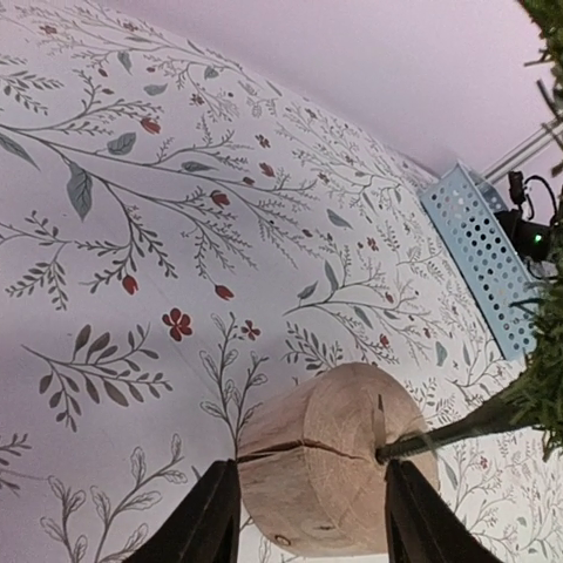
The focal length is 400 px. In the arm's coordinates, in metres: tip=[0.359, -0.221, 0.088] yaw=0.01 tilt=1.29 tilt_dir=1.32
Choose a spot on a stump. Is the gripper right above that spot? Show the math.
Stump: pixel (311, 474)
Where the gripper would land: (176, 506)
Offset right in the picture ≈ 0.032 m
Offset up in the picture ≈ 0.014 m
Picture right, in the arm's axes = (cos(yaw), sin(yaw)) = (cos(0.01), sin(0.01)) = (1.000, 0.010)
Picture up, in the arm's axes = (-sin(yaw), cos(yaw)) = (-0.010, 1.000)
Move = offset right × picture right + offset up × picture up = 0.032 × (1.000, 0.010) + 0.014 × (-0.010, 1.000) = (0.032, 0.014) m
New position = tip + move = (0.359, -0.221) + (0.032, 0.014) = (0.391, -0.207) m
Distance to move = √(0.032² + 0.014²) = 0.035 m
Lined up (within 0.02 m)? 0.035 ≥ 0.02, so no
